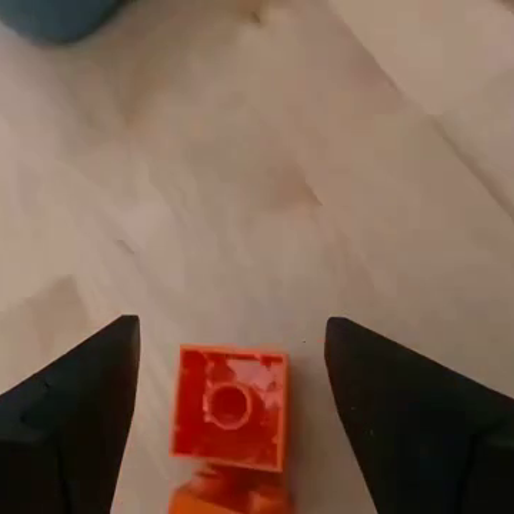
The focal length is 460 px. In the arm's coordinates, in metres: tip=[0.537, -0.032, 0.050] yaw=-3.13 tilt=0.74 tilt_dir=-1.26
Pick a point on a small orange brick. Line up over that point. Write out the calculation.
Small orange brick: at (229, 407)
Where the gripper would land: (252, 356)
Gap right in the picture ≈ -0.007 m
Gap up in the picture ≈ -0.013 m
Picture right, in the arm's axes = (cos(yaw), sin(yaw)) = (cos(-3.13), sin(-3.13)) = (-1.000, -0.012)
Picture up, in the arm's axes = (-sin(yaw), cos(yaw)) = (0.012, -1.000)
Move = gap right × picture right + gap up × picture up = -0.007 × (-1.000, -0.012) + (-0.013) × (0.012, -1.000) = (0.007, 0.013) m
Goal = tip + move = (0.537, -0.032) + (0.007, 0.013) = (0.544, -0.019) m
Distance to move = √(0.007² + 0.013²) = 0.015 m
Lined up to begin with (within 0.02 m)? 0.015 < 0.02, so yes
